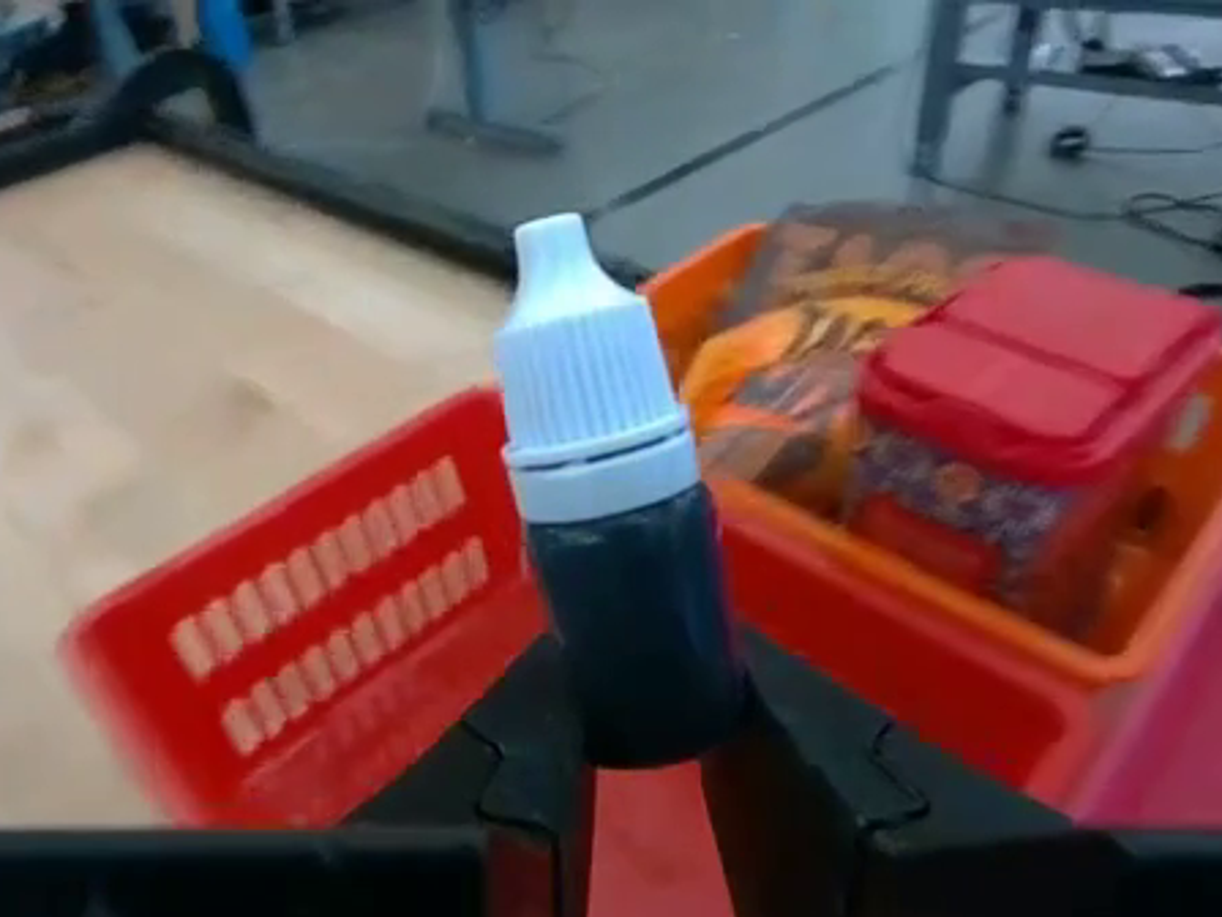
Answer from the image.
1. nearer the camera? the taco seasoning packet seen at (860, 263) or the red-lidded jar
red-lidded jar
2. I'd like the real length of the dark dropper bottle, please. Give it in cm. A rough figure will do.
5
